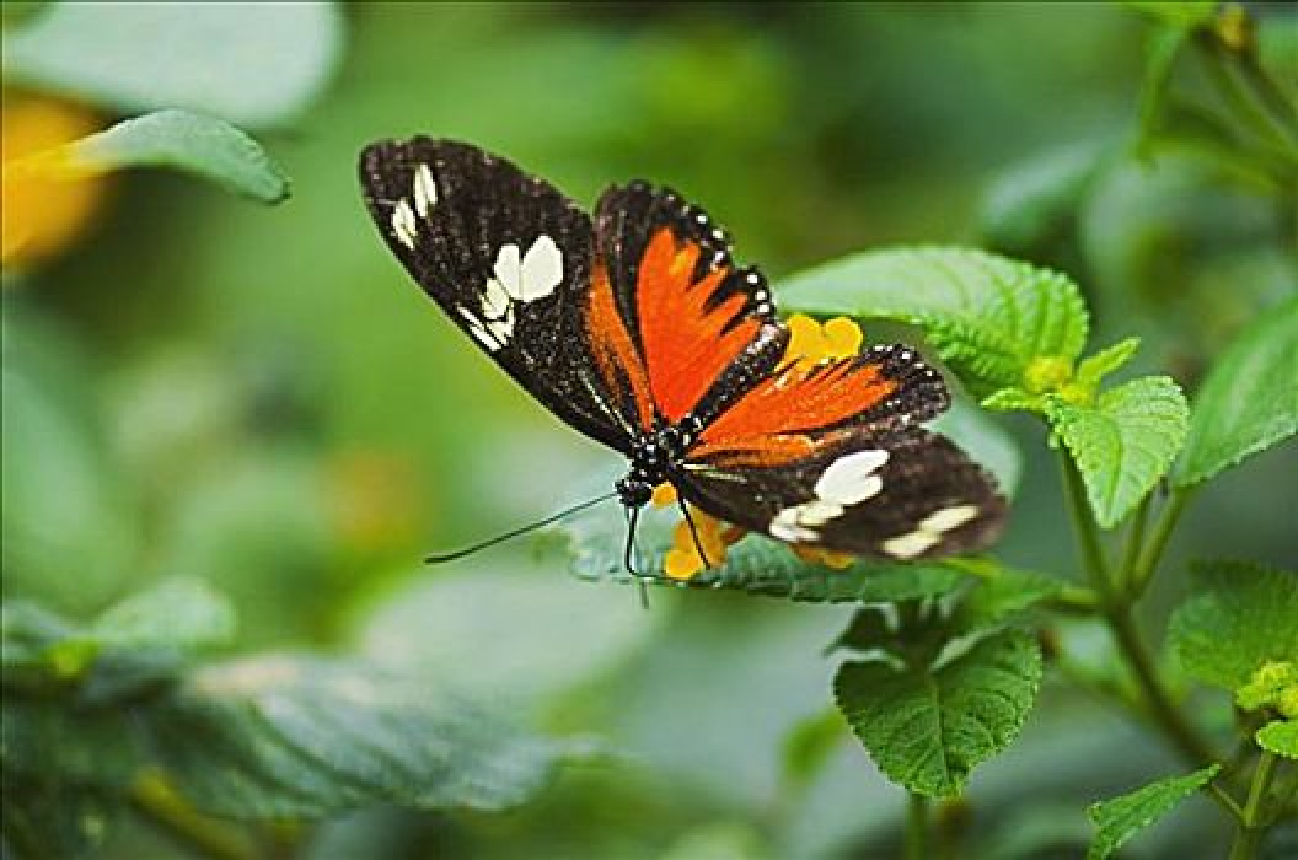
Prompt: Is the green leaf at pixel (338, 740) nearer to the camera than point (512, 613), or the other way round?
Response: the green leaf at pixel (338, 740)

Prompt: Tell me how much more distant point (1173, 259) is than point (1215, 669). Round it.
Response: 16 cm

Prompt: In this picture, how far from the camera is the plant stem at pixel (1129, 625)? Round it.
Response: 38 cm

Prompt: Camera distance of point (1208, 313)? Round it.
Response: 52 cm

